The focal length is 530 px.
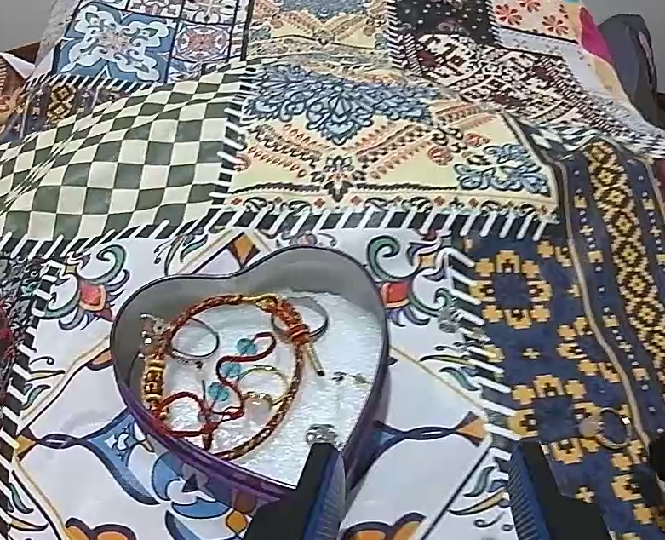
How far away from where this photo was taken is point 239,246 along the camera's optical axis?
0.775 ft

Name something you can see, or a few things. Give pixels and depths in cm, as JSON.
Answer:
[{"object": "patchwork bedspread", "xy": [392, 161], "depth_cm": 26.3}]

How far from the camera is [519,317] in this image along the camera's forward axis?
9.11 inches

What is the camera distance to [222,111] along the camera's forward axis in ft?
0.935

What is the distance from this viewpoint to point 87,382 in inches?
7.55

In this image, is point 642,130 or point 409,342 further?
point 642,130

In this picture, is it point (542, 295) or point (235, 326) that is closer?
point (235, 326)

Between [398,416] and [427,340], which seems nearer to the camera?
[398,416]

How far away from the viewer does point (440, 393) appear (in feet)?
0.652

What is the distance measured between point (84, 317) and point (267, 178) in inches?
4.29

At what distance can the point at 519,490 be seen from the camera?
0.100m

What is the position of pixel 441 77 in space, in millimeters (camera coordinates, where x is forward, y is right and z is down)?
(540, 112, -213)

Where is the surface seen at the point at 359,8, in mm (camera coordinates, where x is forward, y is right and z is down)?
(597, 21, -328)

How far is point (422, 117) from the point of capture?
11.56 inches

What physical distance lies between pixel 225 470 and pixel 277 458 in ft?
0.053

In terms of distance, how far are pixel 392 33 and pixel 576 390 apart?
1.665 feet

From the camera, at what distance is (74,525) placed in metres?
0.151

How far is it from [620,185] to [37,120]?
0.491 metres
